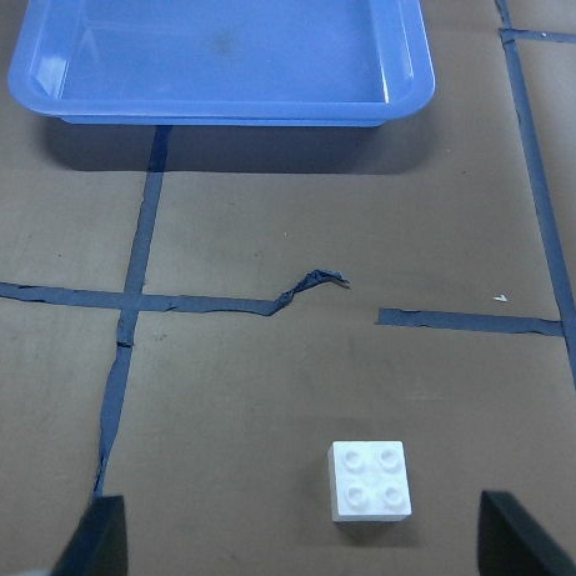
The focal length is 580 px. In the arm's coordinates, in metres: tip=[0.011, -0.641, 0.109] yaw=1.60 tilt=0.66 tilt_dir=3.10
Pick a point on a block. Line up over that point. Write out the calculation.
Block: pixel (369, 481)
Spot straight below the gripper: (274, 562)
Error right in the picture ≈ 0.040 m
Error up in the picture ≈ 0.028 m
Picture right, in the arm's axes = (cos(yaw), sin(yaw)) = (cos(1.60), sin(1.60)) = (-0.029, 1.000)
Picture up, in the arm's axes = (-sin(yaw), cos(yaw)) = (-1.000, -0.029)
Move = error right × picture right + error up × picture up = 0.040 × (-0.029, 1.000) + 0.028 × (-1.000, -0.029) = (-0.029, 0.039) m
Goal = tip + move = (0.011, -0.641) + (-0.029, 0.039) = (-0.018, -0.602) m
Length of the move = √((-0.029)² + 0.039²) = 0.049 m
Already lined up (within 0.02 m)? 0.049 ≥ 0.02, so no
